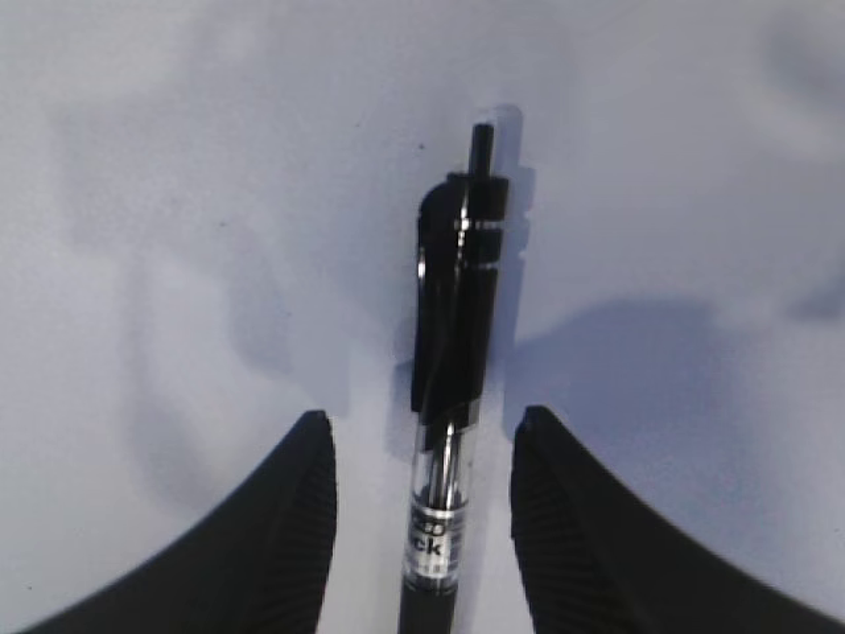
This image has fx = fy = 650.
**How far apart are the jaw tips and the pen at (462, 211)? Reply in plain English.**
Measured at the fingertips, my distance to the pen at (462, 211) is 0.041 m.

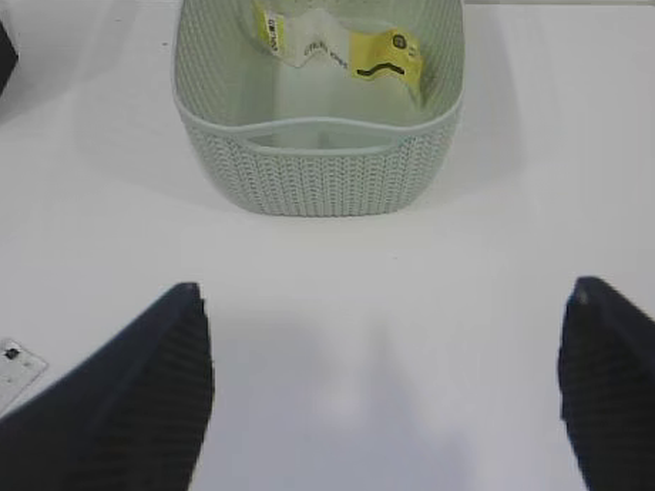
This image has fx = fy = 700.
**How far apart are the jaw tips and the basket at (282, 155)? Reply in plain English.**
Measured at the fingertips, my distance to the basket at (282, 155) is 0.232 m.

